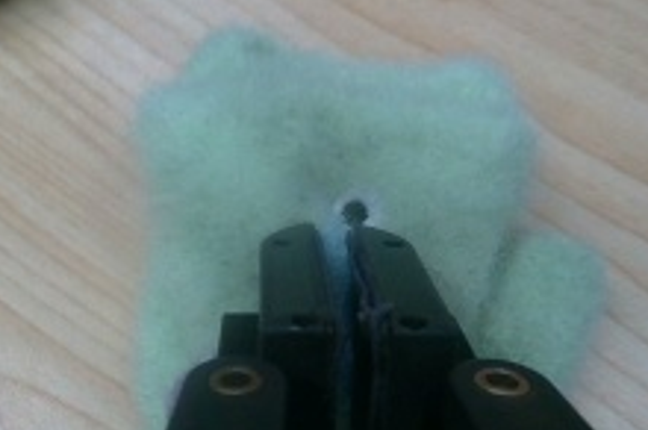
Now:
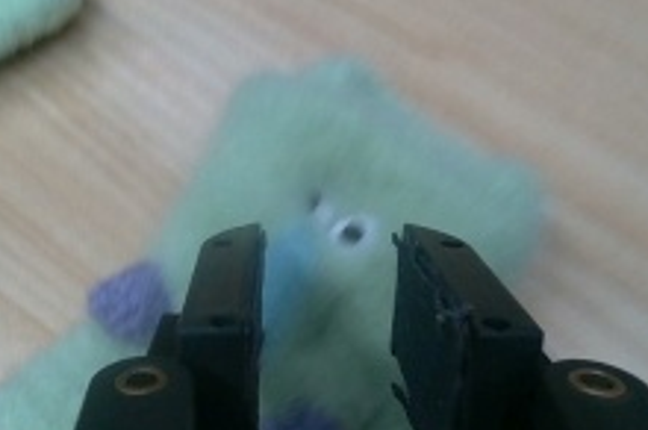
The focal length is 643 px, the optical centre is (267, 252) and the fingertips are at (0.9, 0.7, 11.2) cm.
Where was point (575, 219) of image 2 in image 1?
[607, 174]
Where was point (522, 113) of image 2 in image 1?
[542, 58]
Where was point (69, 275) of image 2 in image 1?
[36, 249]
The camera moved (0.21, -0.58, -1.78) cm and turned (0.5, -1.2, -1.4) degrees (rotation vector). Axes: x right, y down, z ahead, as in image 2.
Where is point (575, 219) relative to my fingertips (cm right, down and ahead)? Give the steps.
In image 1: (607, 174)
Lens distortion: small
Corrected for the turn = (607, 174) rotated by (-0.5, 1.2, 1.4) degrees = (626, 187)
Disparity in x = 626 − 575 = 51 px
Pixels from centre = 626 − 267 = 359 px
Depth = (focal length × move right − pixels from centre × move ahead) ÷ disparity = (643 × 0.21 − 359 × (-1.78)) ÷ 51 = (135.03 − (-639.02)) ÷ 51 = 774.05 ÷ 51 = 15.2 cm
Right of the camera = (x − centre x) × depth ÷ focal length = (575 − 267) × 15.2 ÷ 643 = 7.3 cm
Down from the camera = (y − centre y) × depth ÷ focal length = (219 − 252) × 15.2 ÷ 643 = -0.8 cm
From the fingertips = (right, down, depth) − fingertips = (7.3, -0.8, 15.2) − (0.9, 0.7, 11.2) = (6.4, -1.5, 4.0) cm
Would the fingertips close on that exact spot? no
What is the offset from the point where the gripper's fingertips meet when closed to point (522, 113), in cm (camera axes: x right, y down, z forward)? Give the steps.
In image 1: (542, 58)
Lens distortion: small
Corrected for the turn = (542, 58) rotated by (-0.5, 1.2, 1.4) degrees = (562, 69)
Disparity in y = 69 − 113 = -44 px
Pixels from centre = 69 − 252 = -183 px
Depth = (focal length × move down − pixels from centre × move ahead) ÷ disparity = (643 × (-0.58) − (-183) × (-1.78)) ÷ (-44) = (-372.94 − 325.74) ÷ (-44) = -698.68 ÷ (-44) = 15.9 cm
Right of the camera = (x − centre x) × depth ÷ focal length = (522 − 267) × 15.9 ÷ 643 = 6.3 cm
Down from the camera = (y − centre y) × depth ÷ focal length = (113 − 252) × 15.9 ÷ 643 = -3.4 cm
From the fingertips = (right, down, depth) − fingertips = (6.3, -3.4, 15.9) − (0.9, 0.7, 11.2) = (5.4, -4.1, 4.7) cm
Would the fingertips close on that exact spot? no
